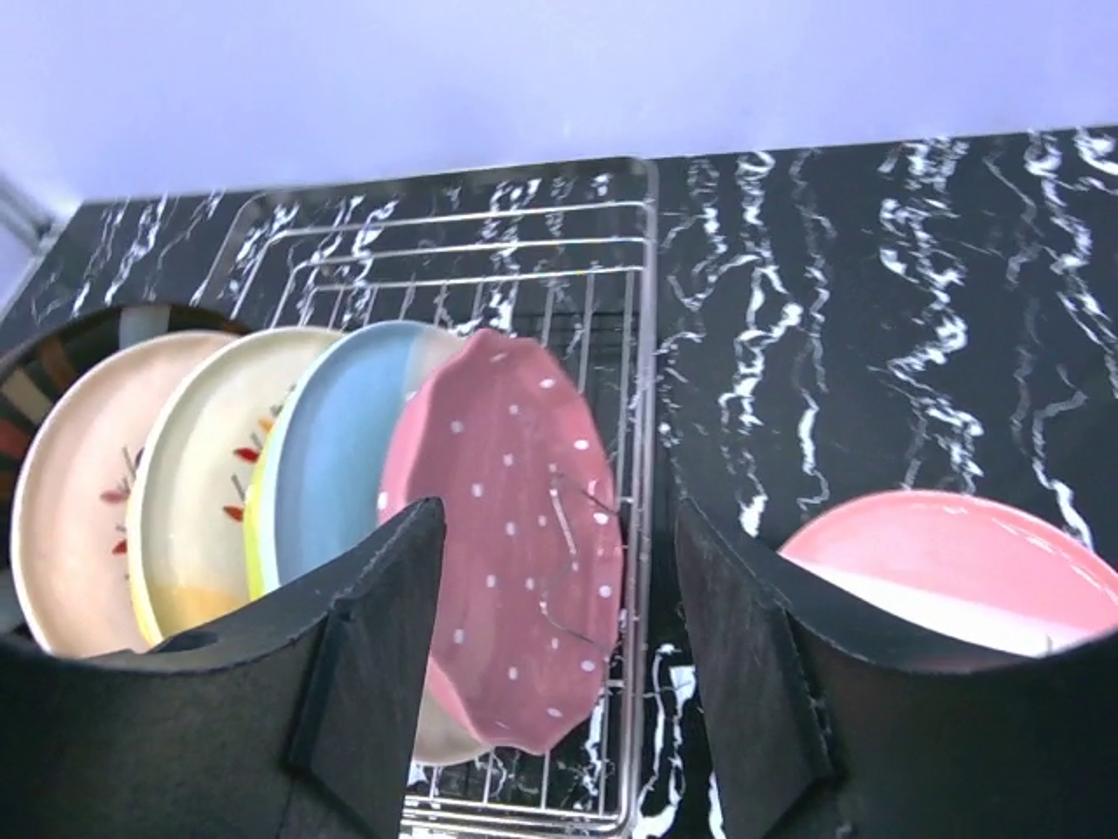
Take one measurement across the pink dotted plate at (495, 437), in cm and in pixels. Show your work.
Physical span ≈ 18.4 cm
Edge pixels: (457, 357), (564, 736)
Span in the image = √((564 - 457)² + (736 - 357)²) = 394 px
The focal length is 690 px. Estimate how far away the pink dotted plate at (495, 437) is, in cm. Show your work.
Distance = focal length · physical span / span in the image = 690 · 18.4 / 394 = 32.2 cm
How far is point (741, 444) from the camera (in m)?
0.453
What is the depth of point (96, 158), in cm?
69.8
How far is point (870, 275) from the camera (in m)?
0.504
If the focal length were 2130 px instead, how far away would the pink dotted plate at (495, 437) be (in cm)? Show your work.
Distance = focal length · physical span / span in the image = 2130 · 18.4 / 394 = 99.5 cm
